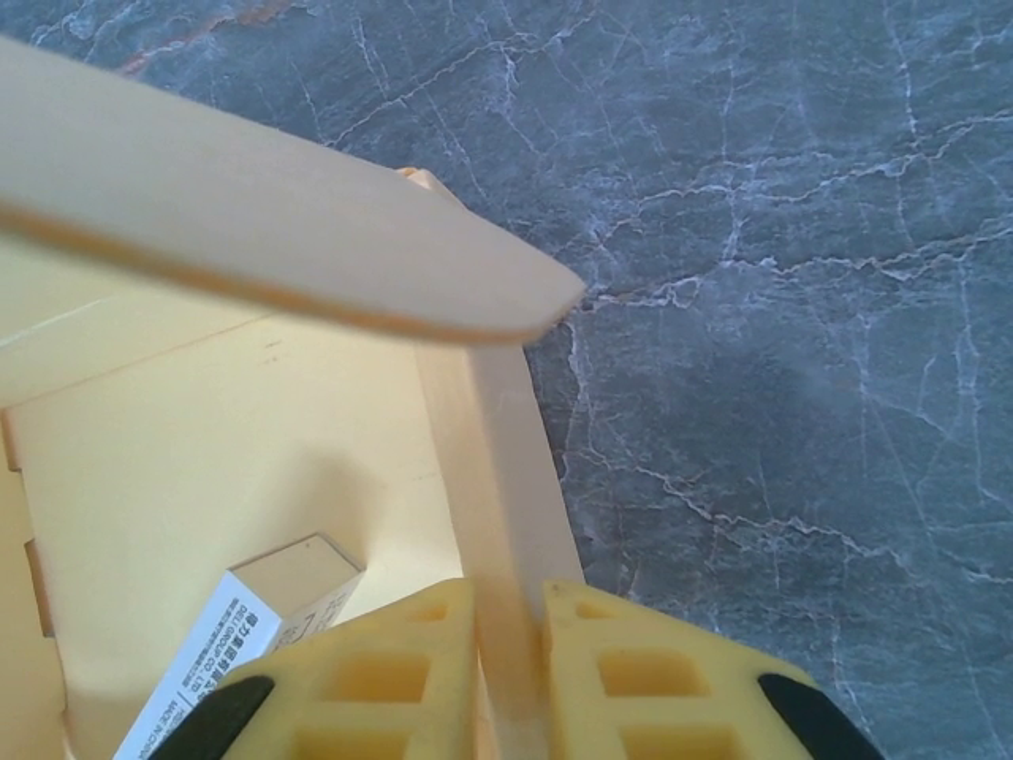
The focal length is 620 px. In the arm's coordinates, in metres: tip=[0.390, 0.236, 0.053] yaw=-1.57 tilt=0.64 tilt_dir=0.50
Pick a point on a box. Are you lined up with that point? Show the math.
Box: at (279, 597)
Spot straight below the gripper: (515, 607)
Offset right in the image ≈ -0.047 m
Offset up in the image ≈ -0.004 m
Image right, in the arm's axes = (cos(yaw), sin(yaw)) = (cos(-1.57), sin(-1.57)) = (0.001, -1.000)
Image up, in the arm's axes = (-sin(yaw), cos(yaw)) = (1.000, 0.001)
Move = offset right × image right + offset up × image up = -0.047 × (0.001, -1.000) + (-0.004) × (1.000, 0.001) = (-0.004, 0.047) m
Target = tip + move = (0.390, 0.236) + (-0.004, 0.047) = (0.386, 0.283) m
Distance to move = √((-0.004)² + 0.047²) = 0.047 m
Lined up (within 0.02 m)? 0.047 ≥ 0.02, so no
